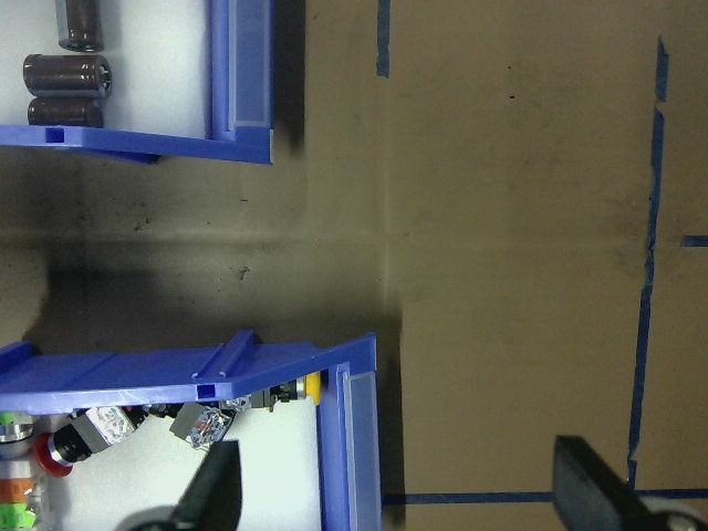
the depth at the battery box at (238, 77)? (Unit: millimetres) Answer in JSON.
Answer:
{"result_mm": 352}
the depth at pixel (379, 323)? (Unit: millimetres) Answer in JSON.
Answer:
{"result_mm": 444}
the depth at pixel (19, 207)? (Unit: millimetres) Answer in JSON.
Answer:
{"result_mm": 419}
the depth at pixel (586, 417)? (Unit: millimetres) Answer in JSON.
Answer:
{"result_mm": 464}
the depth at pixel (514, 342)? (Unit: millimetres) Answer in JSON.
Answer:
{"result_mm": 452}
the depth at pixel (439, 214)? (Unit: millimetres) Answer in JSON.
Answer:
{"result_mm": 435}
